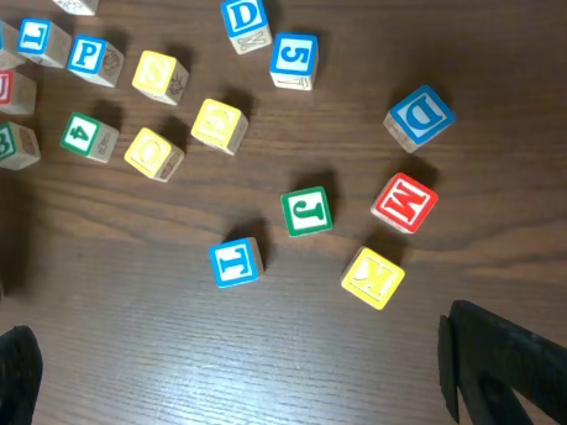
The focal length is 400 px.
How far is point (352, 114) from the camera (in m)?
0.301
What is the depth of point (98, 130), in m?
0.318
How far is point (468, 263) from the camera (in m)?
0.274
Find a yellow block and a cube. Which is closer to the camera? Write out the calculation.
Yellow block: pixel (373, 277), depth ≈ 26.0 cm
Cube: pixel (153, 155), depth ≈ 30.4 cm
Comparison: 26.0 < 30.4
Closer: yellow block
